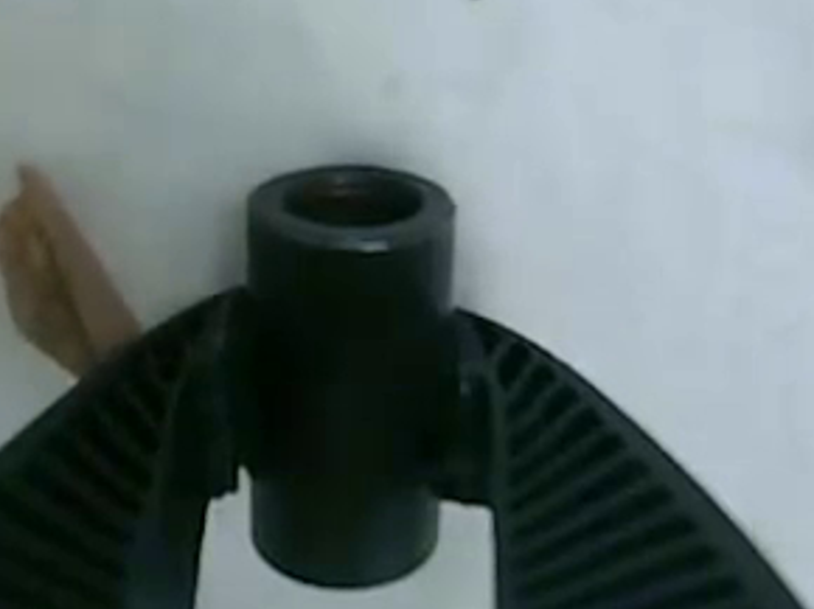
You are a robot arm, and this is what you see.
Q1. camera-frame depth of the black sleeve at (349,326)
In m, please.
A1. Roughly 0.105 meters from the viewpoint.

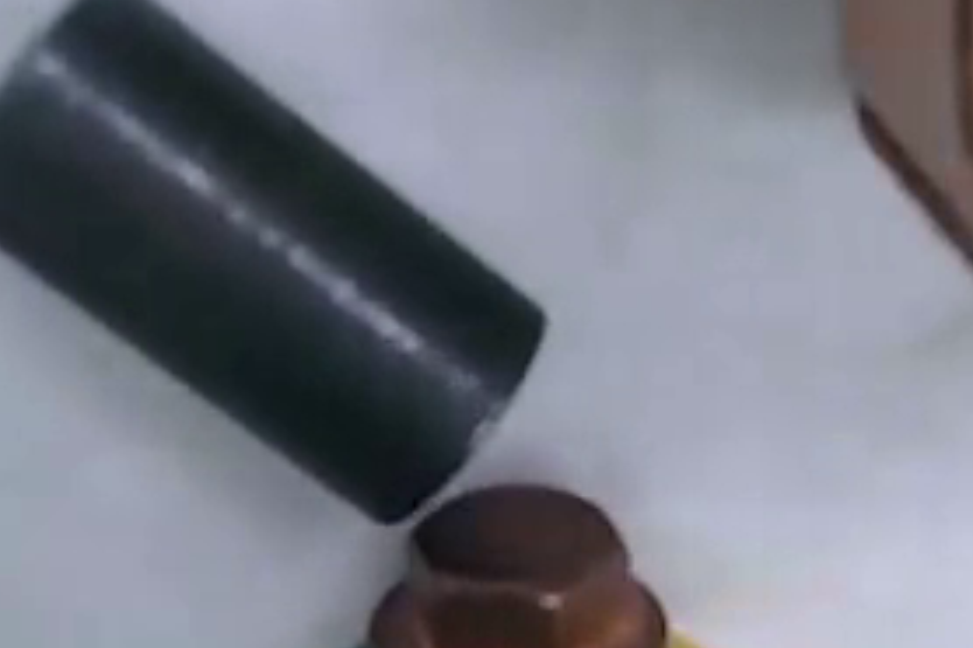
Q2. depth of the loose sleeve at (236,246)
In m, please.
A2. Roughly 0.101 meters from the viewpoint.

